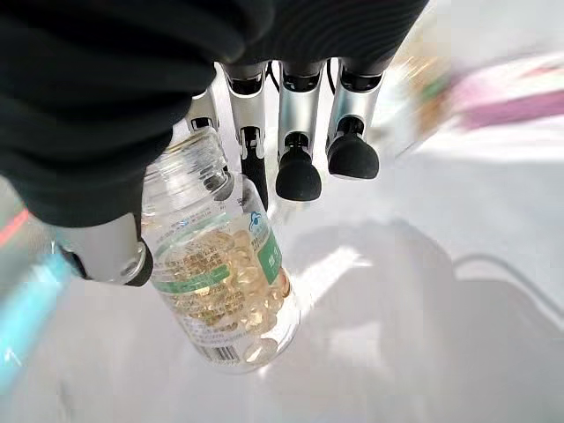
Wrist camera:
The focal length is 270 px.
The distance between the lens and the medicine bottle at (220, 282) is 86 millimetres.
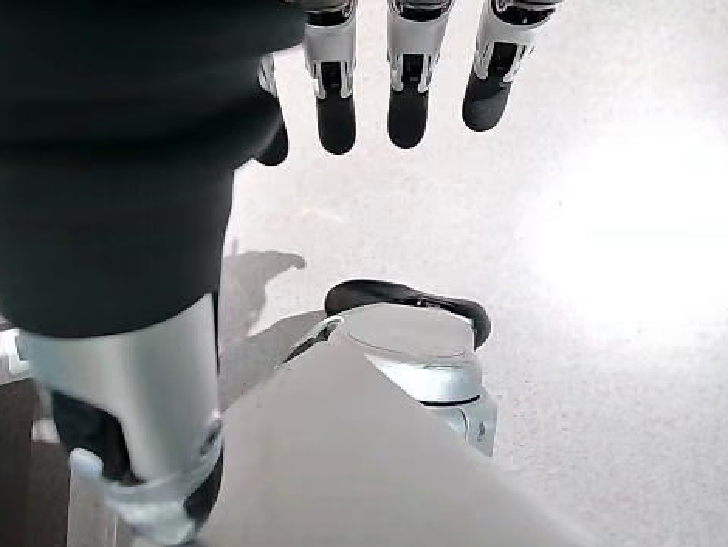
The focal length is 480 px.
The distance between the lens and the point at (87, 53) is 44 millimetres.
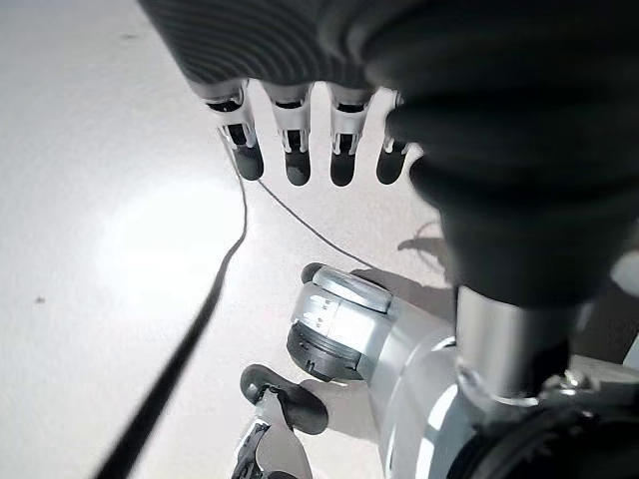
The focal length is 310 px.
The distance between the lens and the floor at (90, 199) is 637 millimetres.
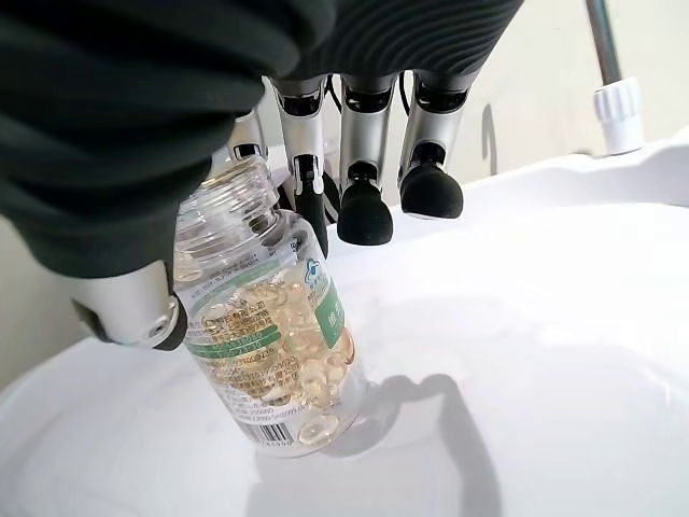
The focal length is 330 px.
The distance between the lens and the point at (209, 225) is 77 millimetres.
